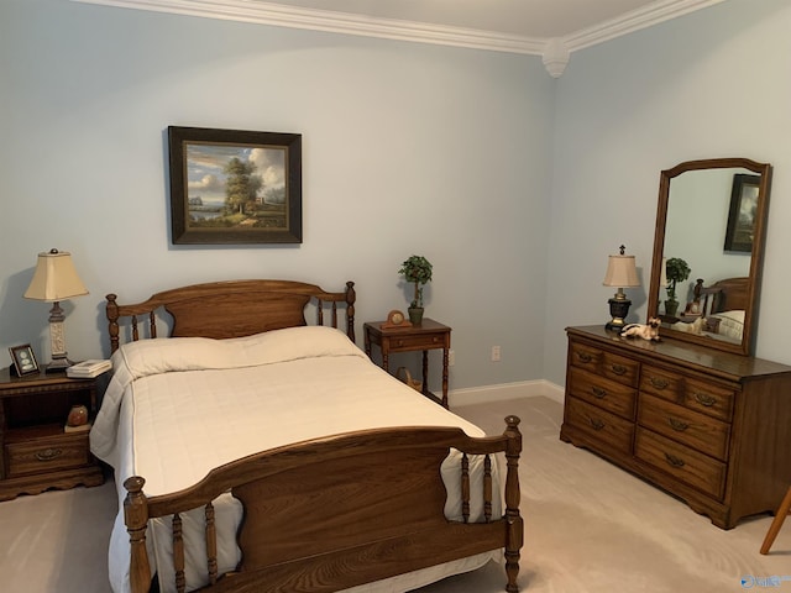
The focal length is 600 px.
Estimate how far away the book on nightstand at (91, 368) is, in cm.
309.8
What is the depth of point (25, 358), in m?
3.14
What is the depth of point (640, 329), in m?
3.46
